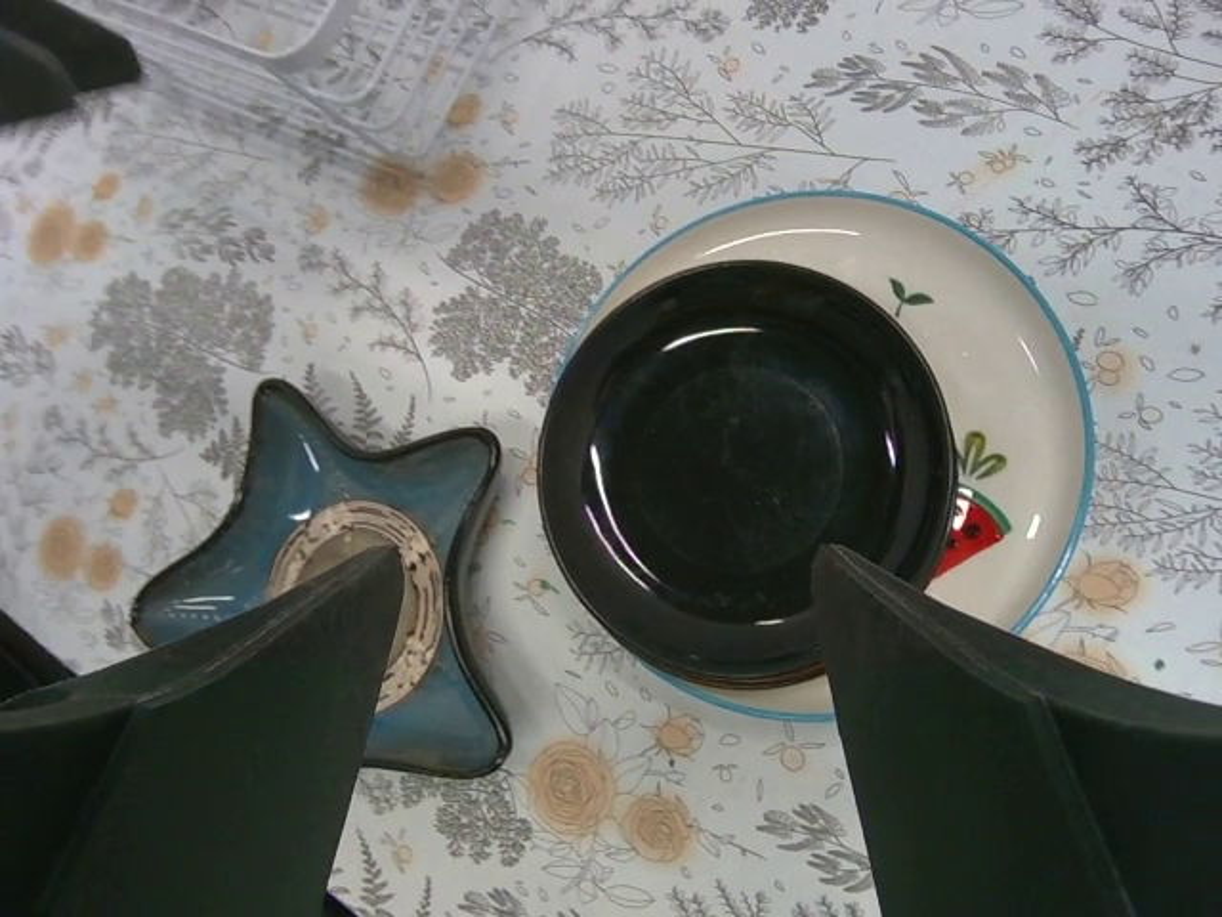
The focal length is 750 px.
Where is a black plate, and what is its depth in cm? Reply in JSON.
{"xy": [749, 419], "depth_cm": 28.2}
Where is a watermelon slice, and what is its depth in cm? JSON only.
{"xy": [978, 526], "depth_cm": 27.1}
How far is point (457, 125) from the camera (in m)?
0.404
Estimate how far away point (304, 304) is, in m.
0.421
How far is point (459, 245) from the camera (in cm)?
39.1
